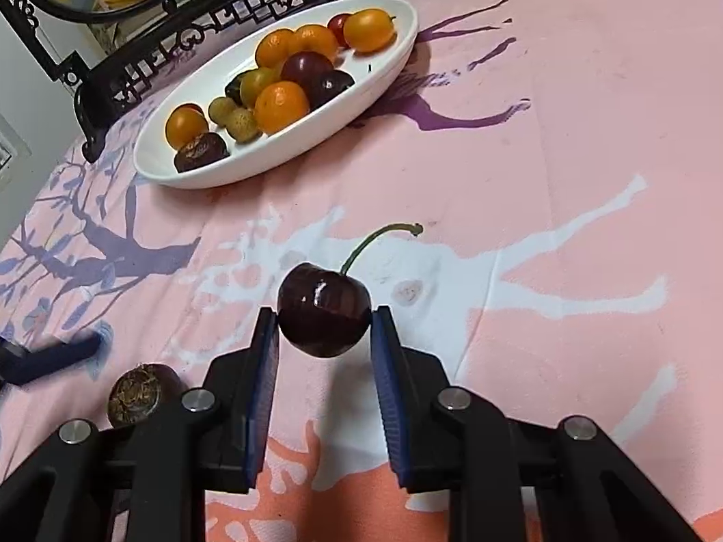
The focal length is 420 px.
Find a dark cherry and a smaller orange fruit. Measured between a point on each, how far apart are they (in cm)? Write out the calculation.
Dark cherry: at (331, 83), depth ≈ 25.9 cm
Smaller orange fruit: at (282, 102), depth ≈ 26.2 cm
Offset across the image ≈ 3.3 cm
Depth offset = 26.2 − 25.9 = 0.3 cm
Total distance = √(offset across the image² + depth offset²) = √(3.3² + 0.3²) = 3.3 cm
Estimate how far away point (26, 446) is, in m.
0.19
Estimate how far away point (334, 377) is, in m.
0.16
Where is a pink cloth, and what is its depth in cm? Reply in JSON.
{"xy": [635, 164], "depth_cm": 15.3}
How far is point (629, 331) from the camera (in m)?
0.11
